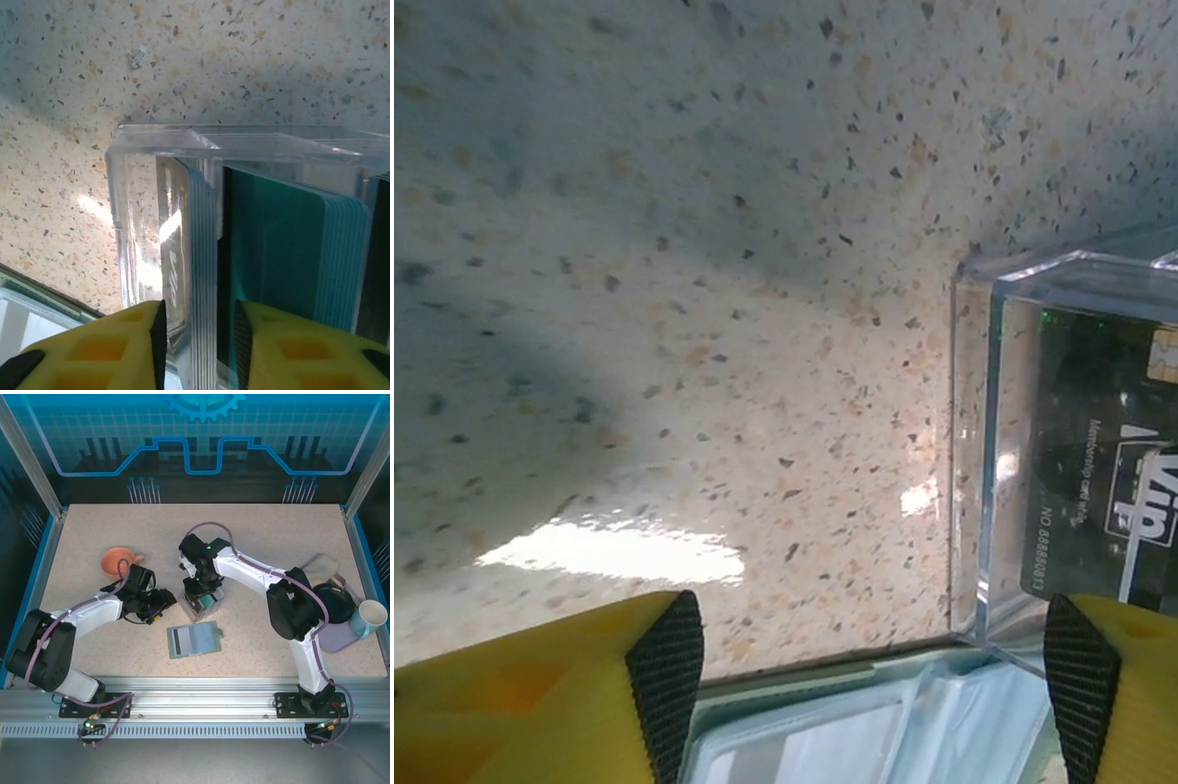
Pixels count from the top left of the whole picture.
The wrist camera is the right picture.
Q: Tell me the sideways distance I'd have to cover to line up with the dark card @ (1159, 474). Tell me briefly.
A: Best guess: 5.7 cm to the right.
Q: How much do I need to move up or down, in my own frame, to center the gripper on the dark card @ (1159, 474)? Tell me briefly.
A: 0.1 cm up in the tool frame.
